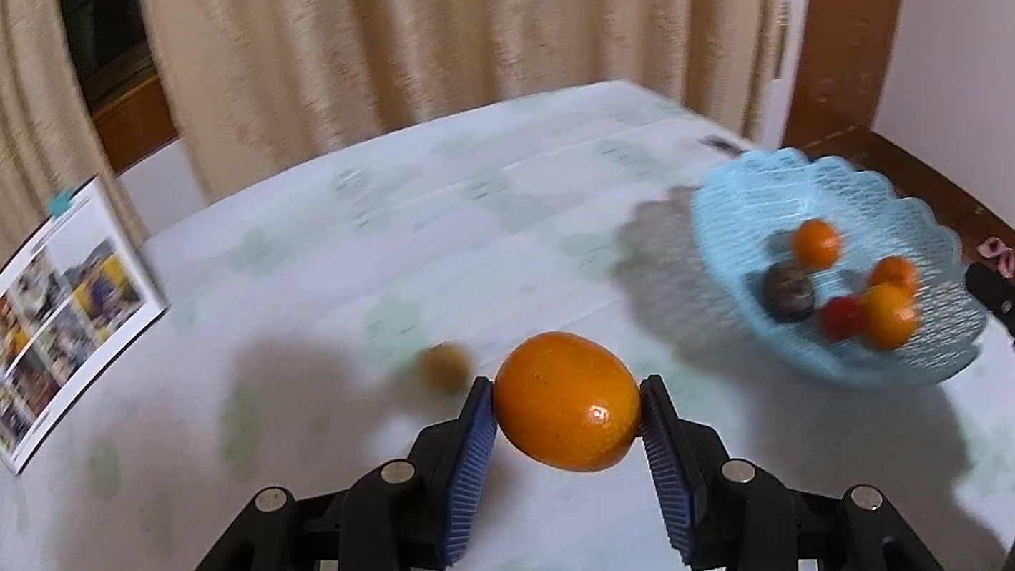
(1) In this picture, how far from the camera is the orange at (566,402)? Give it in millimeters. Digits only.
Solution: 102
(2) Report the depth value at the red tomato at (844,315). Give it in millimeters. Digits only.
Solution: 233
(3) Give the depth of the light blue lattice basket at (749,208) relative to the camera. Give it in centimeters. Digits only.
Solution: 30.3
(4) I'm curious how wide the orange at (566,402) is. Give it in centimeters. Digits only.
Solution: 3.9
